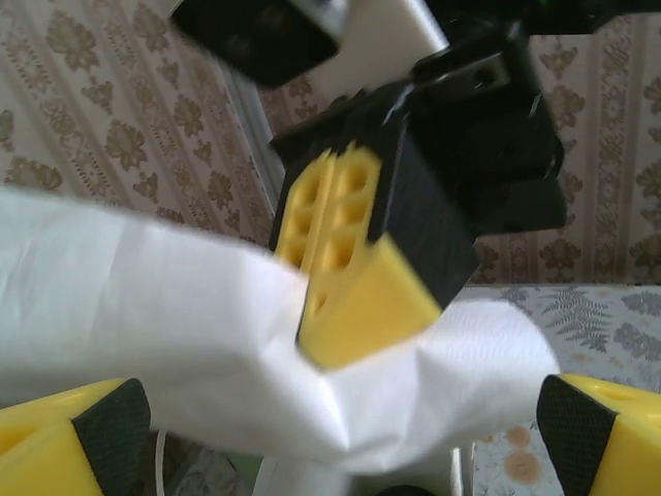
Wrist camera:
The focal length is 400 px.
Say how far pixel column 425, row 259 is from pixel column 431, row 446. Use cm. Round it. It's about 6 cm.
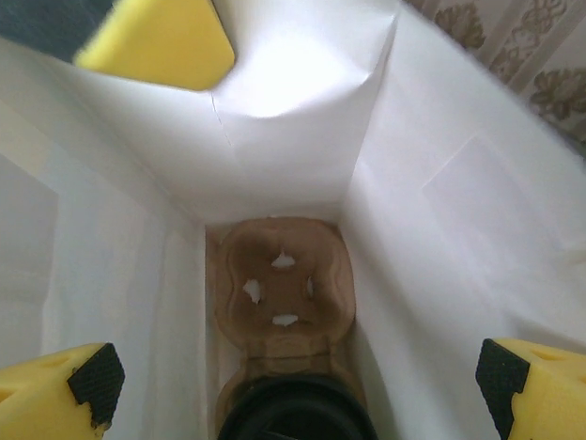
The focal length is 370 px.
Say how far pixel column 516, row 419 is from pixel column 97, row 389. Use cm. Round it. It's about 9 cm.
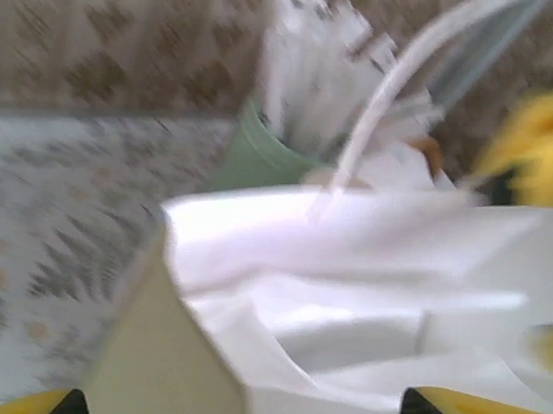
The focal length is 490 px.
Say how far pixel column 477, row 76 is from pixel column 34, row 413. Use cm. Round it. It's about 86 cm.
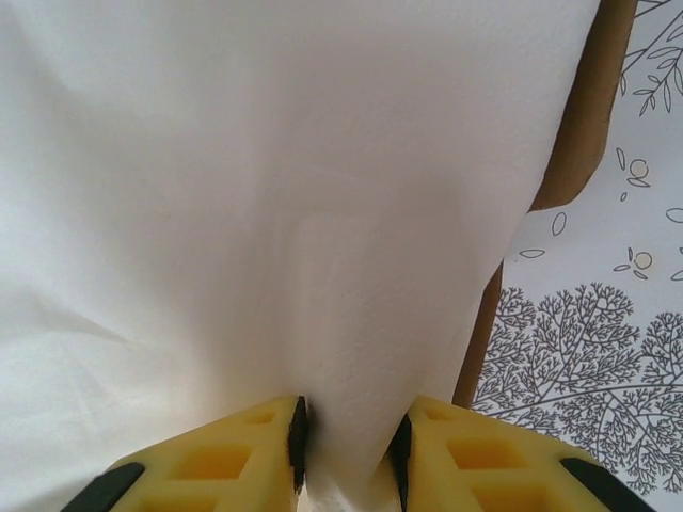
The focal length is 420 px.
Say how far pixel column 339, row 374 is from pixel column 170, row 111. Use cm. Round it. It's about 10 cm.
